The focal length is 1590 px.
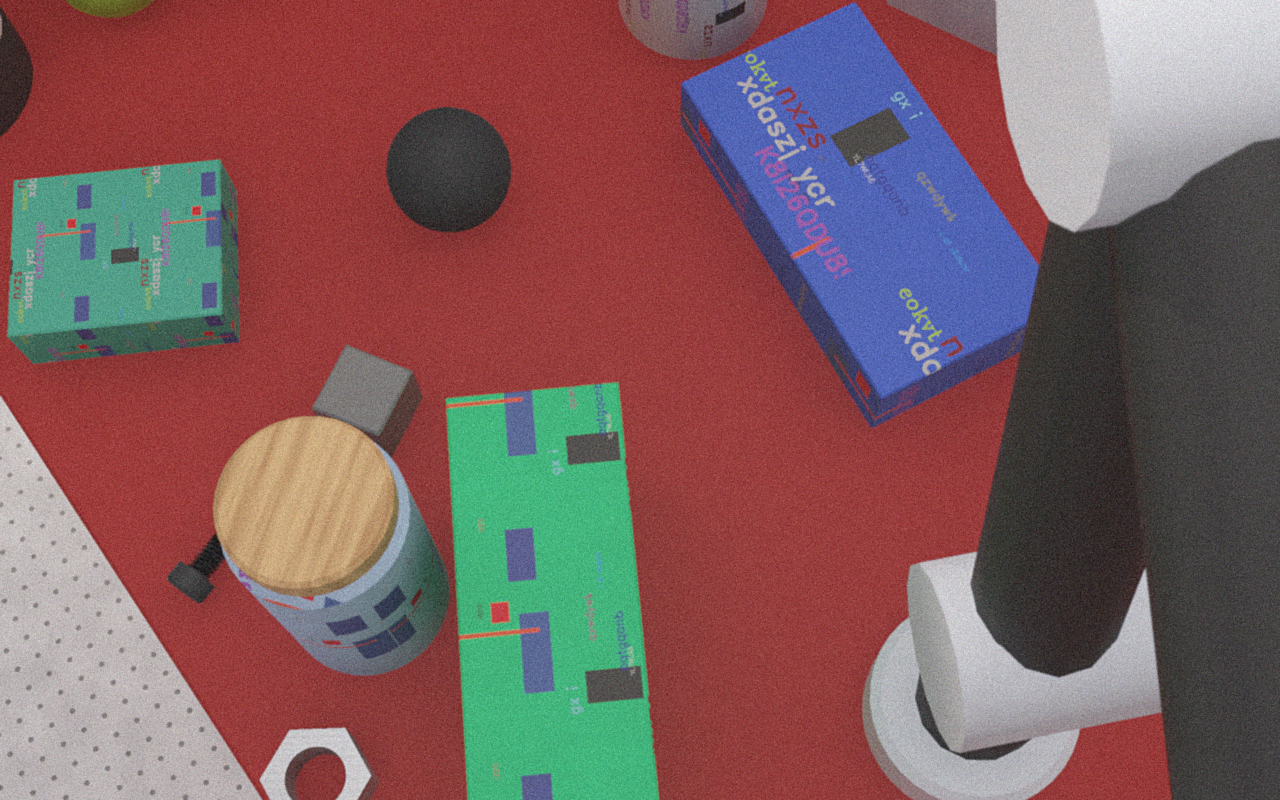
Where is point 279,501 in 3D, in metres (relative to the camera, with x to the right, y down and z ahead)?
(-0.125, 0.035, 0.553)

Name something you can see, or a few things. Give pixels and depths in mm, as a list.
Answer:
- jar (332, 544): 547 mm
- box (863, 211): 705 mm

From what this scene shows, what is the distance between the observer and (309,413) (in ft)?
2.342

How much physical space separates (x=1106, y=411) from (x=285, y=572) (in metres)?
0.288

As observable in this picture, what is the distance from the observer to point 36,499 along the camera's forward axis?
1.559 m

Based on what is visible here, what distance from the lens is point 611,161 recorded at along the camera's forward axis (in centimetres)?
75.9

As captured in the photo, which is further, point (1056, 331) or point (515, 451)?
point (515, 451)

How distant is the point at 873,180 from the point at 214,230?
29.5 cm

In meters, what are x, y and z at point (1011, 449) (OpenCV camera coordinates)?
(0.100, 0.013, 0.428)

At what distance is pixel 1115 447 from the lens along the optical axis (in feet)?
1.294

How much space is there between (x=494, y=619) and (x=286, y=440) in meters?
0.097

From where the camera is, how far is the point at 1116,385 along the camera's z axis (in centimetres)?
37.5

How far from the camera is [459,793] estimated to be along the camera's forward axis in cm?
65.2

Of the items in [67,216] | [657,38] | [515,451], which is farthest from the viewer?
[657,38]

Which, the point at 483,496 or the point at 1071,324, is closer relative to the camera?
the point at 1071,324

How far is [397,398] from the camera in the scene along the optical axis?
68.2 cm

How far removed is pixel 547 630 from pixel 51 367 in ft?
0.979

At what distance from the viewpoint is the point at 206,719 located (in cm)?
147.7
